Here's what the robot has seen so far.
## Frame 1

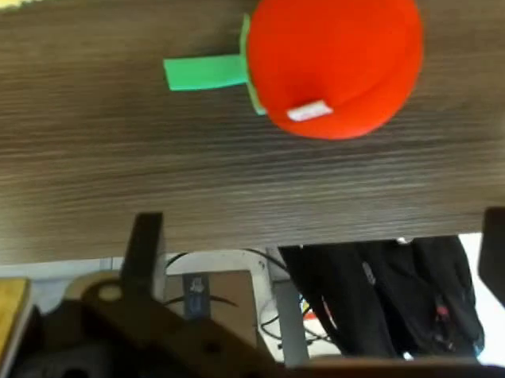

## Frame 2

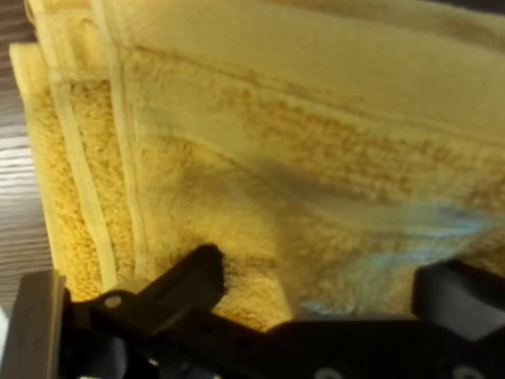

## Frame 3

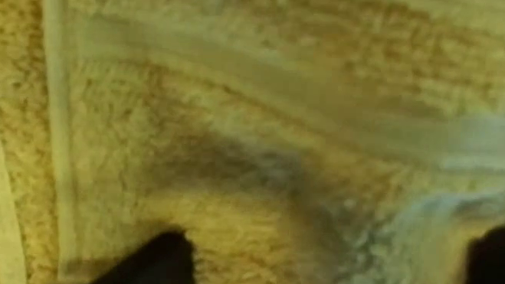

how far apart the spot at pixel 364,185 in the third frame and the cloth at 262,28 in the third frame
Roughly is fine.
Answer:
0.04 m.
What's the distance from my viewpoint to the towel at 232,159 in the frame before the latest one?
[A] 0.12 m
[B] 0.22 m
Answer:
[A] 0.12 m
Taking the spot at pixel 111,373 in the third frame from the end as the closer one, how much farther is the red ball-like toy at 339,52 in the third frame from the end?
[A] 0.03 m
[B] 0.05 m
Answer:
[B] 0.05 m
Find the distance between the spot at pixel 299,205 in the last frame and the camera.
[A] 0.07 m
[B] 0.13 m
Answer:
[B] 0.13 m
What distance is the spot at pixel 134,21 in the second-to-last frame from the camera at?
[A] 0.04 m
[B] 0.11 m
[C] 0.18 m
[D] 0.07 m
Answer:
[B] 0.11 m
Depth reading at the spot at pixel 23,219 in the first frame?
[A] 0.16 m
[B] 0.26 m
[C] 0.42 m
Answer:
[B] 0.26 m
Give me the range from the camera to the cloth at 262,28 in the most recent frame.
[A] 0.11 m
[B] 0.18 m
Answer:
[A] 0.11 m
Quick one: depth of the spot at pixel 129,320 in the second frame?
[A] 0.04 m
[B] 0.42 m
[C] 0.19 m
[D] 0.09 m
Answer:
[D] 0.09 m
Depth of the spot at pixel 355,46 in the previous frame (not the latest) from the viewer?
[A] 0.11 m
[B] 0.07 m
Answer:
[A] 0.11 m
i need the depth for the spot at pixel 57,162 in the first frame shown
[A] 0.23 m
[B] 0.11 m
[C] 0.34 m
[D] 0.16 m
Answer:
[A] 0.23 m
